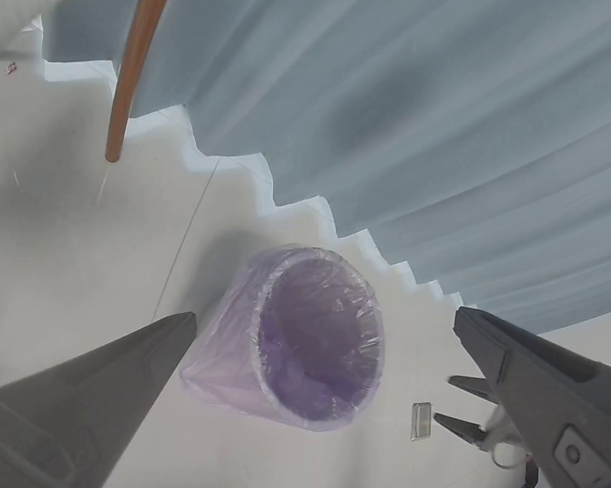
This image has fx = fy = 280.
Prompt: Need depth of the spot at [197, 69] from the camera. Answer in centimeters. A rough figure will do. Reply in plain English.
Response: The spot at [197, 69] sits 44 cm from the camera.

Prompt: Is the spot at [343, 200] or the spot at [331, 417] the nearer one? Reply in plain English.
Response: In this photo, of the spot at [343, 200] and the spot at [331, 417], the one closer to the camera is the spot at [331, 417].

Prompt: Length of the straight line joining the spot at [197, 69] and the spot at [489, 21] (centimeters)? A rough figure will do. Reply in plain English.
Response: The spot at [197, 69] and the spot at [489, 21] are 51 cm apart.

